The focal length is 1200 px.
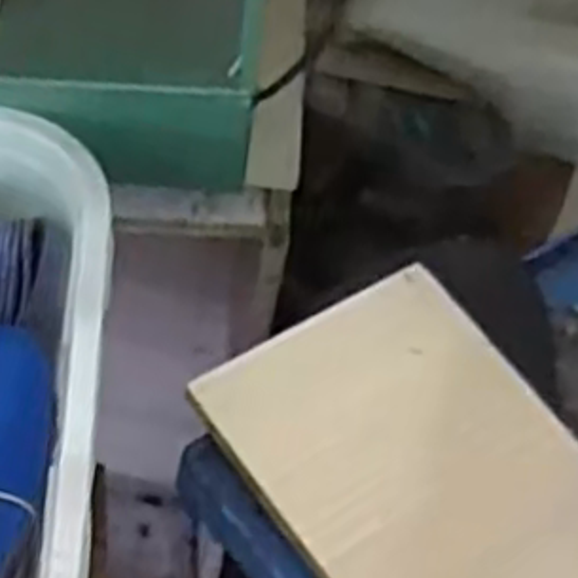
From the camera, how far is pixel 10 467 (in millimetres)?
741

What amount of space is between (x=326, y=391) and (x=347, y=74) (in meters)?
0.499

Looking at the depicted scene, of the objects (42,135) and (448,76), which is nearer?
(42,135)

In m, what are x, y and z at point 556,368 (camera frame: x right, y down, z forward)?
(0.175, 0.054, 0.824)

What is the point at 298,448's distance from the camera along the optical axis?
2.365 feet

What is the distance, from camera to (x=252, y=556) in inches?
27.60

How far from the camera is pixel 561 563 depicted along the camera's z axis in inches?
27.79

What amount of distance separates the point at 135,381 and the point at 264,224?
46.4cm

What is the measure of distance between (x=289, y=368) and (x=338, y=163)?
931mm

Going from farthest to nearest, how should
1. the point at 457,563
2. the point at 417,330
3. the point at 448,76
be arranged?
the point at 448,76 > the point at 417,330 > the point at 457,563

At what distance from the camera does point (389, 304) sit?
0.798 meters

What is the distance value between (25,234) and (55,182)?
0.045m

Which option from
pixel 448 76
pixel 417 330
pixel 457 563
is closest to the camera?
pixel 457 563

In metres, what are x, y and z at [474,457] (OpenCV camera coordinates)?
(0.111, 0.102, 0.737)

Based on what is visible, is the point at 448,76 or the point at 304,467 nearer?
the point at 304,467

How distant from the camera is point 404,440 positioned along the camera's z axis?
0.738m

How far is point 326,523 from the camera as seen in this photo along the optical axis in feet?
2.279

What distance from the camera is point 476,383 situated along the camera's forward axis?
765 mm

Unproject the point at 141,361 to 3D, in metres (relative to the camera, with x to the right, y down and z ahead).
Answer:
(-0.161, 0.078, 1.315)

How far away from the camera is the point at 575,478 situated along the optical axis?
737mm

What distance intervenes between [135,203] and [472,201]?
896 millimetres

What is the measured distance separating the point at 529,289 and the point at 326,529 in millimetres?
255
